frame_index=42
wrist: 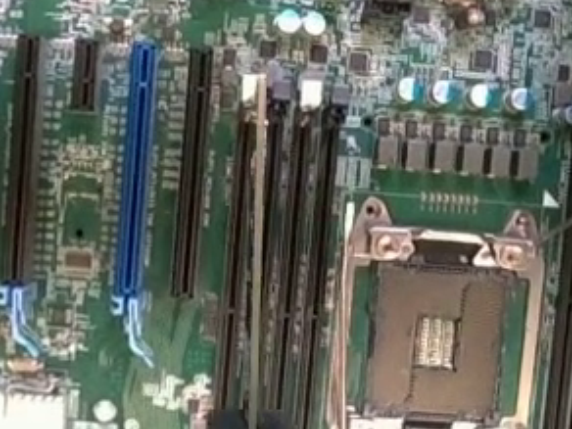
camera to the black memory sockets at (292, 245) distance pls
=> ~11.2in
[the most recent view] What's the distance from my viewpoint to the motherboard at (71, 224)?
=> ~10.8in
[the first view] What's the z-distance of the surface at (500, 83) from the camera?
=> ~11.6in
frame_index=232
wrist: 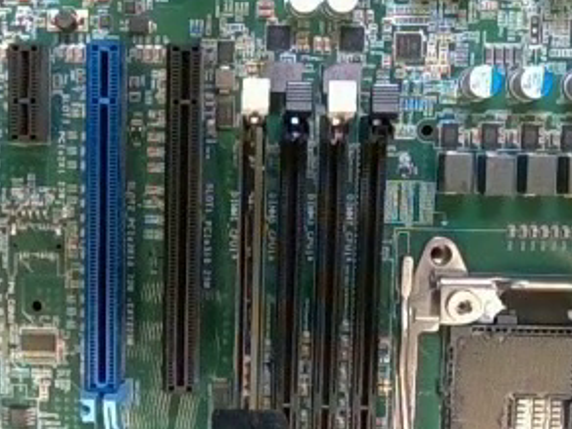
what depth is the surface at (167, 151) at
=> ~7.7in
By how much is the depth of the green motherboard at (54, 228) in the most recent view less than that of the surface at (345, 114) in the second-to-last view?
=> 2.9in
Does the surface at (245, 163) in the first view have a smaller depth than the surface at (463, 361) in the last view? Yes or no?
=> No
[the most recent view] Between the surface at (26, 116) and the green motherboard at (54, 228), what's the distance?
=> ~1.2in
